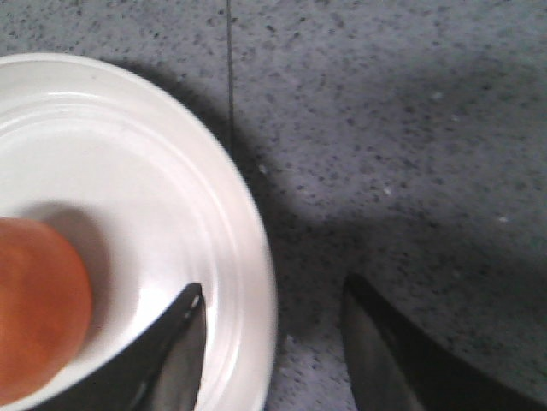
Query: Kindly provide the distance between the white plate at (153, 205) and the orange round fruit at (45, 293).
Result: ~55 mm
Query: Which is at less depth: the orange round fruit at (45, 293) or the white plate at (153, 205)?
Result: The orange round fruit is in front.
